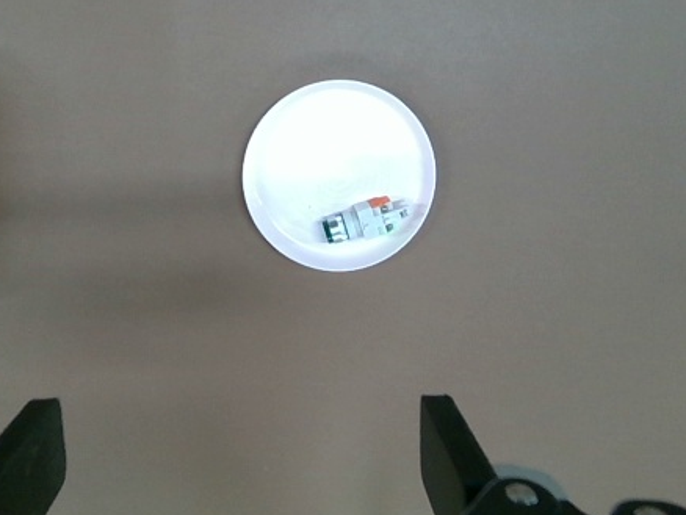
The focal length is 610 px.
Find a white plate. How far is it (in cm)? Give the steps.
Pixel: (339, 144)
Edge pixels: (243, 175), (434, 175)
Span in the image = 434 - 243 = 191 px
True span ≈ 18.4 cm
Distance = focal length · true span / span in the image = 610 · 18.4 / 191 = 58.8 cm
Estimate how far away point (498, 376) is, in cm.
62.0
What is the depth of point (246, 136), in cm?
59.3
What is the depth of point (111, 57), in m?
0.586
